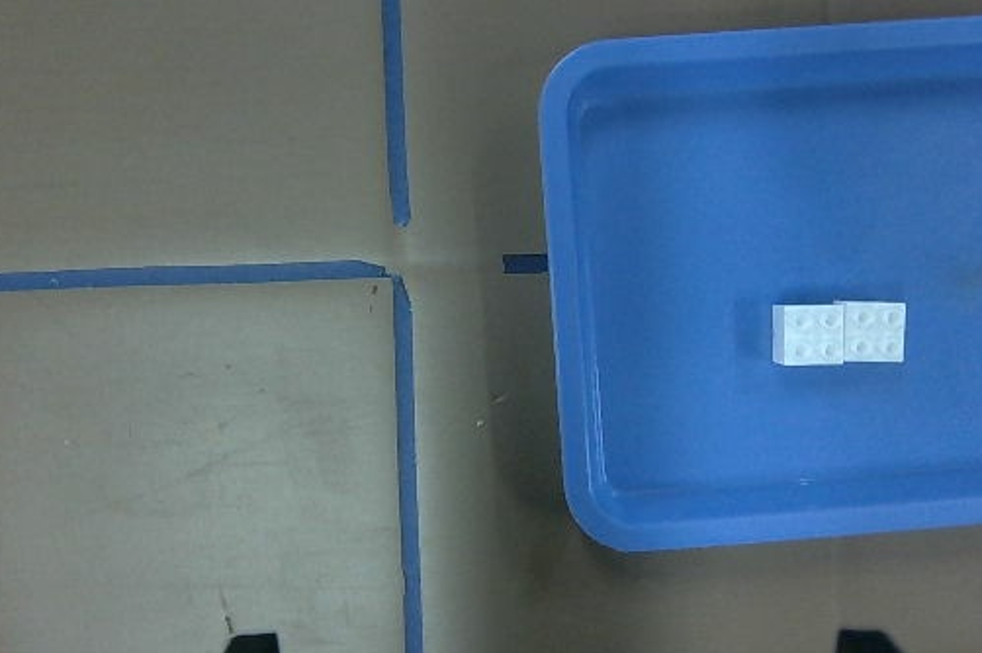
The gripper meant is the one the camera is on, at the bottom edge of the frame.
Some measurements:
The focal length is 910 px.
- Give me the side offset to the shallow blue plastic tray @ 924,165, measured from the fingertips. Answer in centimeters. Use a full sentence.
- Relative to the jaws, the side-to-side position of the shallow blue plastic tray @ 924,165 is 22.4 cm to the right.
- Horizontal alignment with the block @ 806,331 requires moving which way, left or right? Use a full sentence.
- With the gripper as reference, the block @ 806,331 sits to the right.
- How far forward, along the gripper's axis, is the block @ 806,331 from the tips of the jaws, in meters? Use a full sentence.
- The fingertips would draw level with the block @ 806,331 after a forward move of 0.330 m.
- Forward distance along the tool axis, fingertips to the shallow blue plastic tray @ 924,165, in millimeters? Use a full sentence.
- The gripper's remaining advance to be level with the shallow blue plastic tray @ 924,165 is 357 mm.
